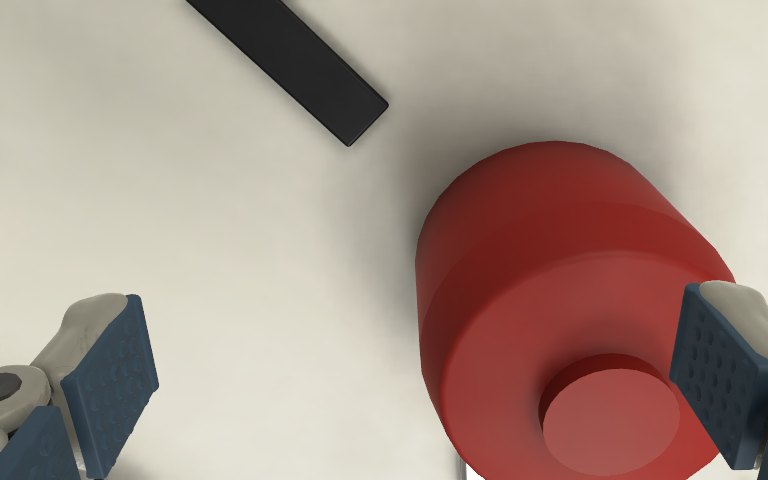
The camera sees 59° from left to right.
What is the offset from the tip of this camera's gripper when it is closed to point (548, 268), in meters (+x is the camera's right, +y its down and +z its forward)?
(0.037, -0.012, 0.038)

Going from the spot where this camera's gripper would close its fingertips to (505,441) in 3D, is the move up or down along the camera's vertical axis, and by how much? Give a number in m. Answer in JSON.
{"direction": "down", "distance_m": 0.039}

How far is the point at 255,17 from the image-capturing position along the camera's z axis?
0.738 ft

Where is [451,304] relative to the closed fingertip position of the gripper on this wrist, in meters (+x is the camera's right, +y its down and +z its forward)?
(0.014, -0.001, 0.055)

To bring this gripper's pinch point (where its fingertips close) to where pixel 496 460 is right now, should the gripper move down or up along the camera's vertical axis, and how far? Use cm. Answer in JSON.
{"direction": "down", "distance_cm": 4.6}

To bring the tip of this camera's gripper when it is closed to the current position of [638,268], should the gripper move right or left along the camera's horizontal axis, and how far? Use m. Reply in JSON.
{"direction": "right", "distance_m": 0.060}

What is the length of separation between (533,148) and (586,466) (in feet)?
0.36

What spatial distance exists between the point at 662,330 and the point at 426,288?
0.238ft

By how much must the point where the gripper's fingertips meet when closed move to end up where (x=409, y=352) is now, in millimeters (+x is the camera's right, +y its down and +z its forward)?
(5, 28, 147)

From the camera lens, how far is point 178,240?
0.27 metres

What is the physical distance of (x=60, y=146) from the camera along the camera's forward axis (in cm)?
25.0

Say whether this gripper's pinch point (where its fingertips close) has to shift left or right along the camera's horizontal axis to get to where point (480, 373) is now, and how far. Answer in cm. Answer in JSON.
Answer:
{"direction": "right", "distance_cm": 2.1}

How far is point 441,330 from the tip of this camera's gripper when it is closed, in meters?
0.06

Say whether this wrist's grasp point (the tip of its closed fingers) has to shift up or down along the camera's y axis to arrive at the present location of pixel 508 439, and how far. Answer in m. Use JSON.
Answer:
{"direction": "down", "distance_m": 0.038}

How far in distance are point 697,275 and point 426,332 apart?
3.03 inches

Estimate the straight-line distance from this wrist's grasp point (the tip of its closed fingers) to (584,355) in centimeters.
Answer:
6.5

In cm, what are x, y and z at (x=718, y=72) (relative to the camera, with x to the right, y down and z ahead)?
(11.6, -5.8, 23.5)

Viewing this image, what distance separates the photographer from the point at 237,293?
0.903 ft

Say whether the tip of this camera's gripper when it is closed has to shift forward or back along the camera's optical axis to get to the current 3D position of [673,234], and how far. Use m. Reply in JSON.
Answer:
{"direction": "forward", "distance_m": 0.047}

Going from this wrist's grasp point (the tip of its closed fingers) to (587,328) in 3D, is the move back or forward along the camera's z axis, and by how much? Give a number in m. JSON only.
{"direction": "forward", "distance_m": 0.040}
